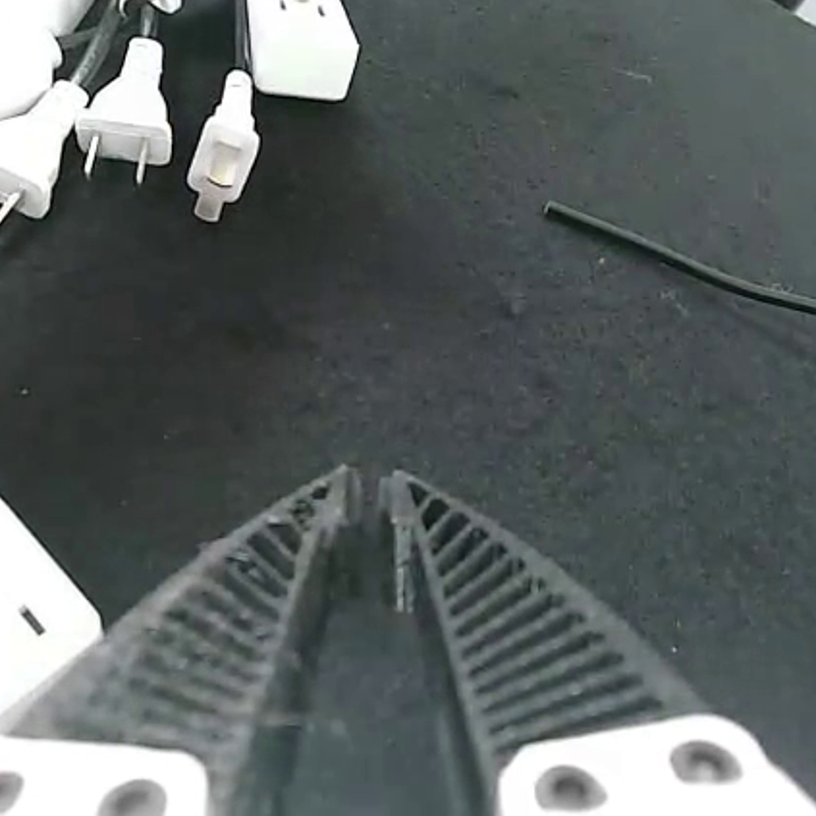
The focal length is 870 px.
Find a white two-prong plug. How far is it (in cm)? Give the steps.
Location: (122, 126)
Edges: (78, 117), (166, 108)
Span in the image = sqrt((166 - 78)**2 + (117 - 108)**2) = 88 px
Physical span ~ 2.3 cm
Depth = focal length * physical span / span in the image = 870 * 2.3 / 88 = 22.7 cm
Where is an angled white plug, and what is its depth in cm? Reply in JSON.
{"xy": [6, 164], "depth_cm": 21.7}
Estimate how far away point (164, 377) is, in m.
0.212
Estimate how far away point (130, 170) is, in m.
0.241
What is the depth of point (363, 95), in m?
0.283
